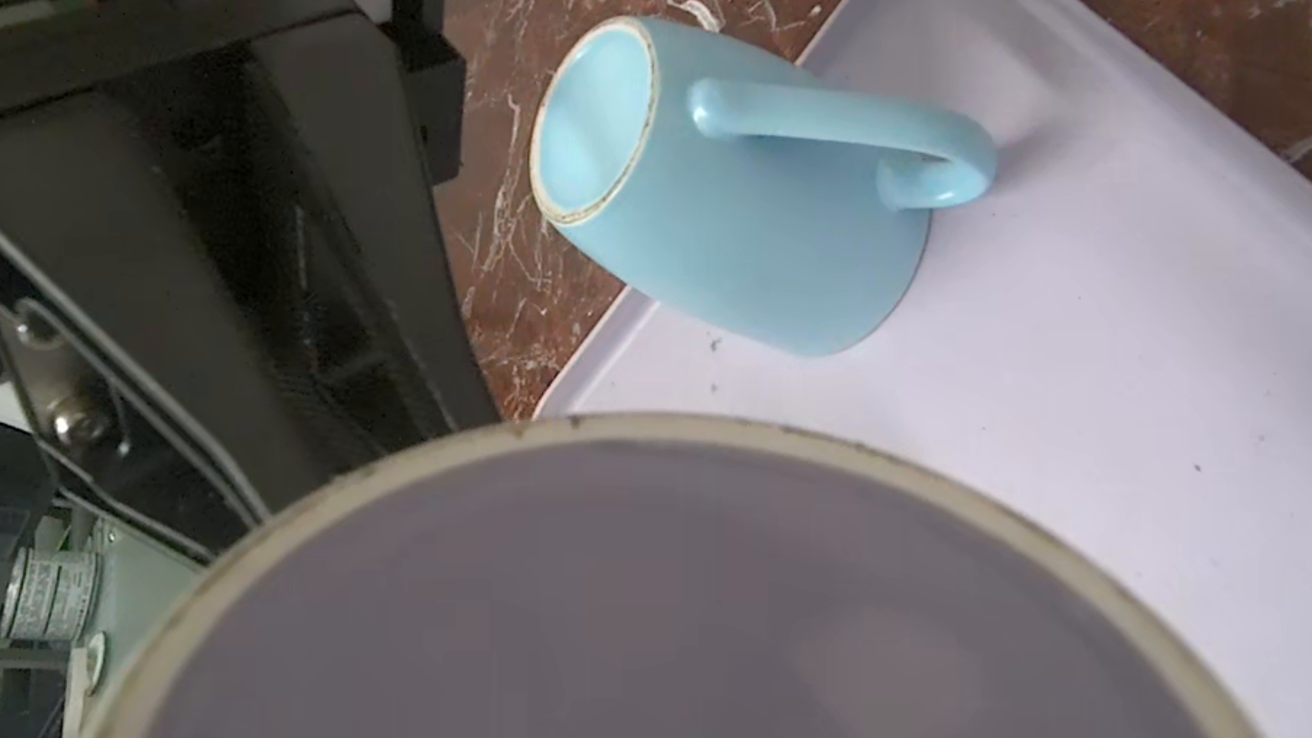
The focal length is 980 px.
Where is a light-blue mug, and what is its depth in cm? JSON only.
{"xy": [748, 185], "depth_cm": 26.6}
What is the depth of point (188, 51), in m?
0.127
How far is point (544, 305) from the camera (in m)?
0.467
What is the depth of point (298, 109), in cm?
12.9
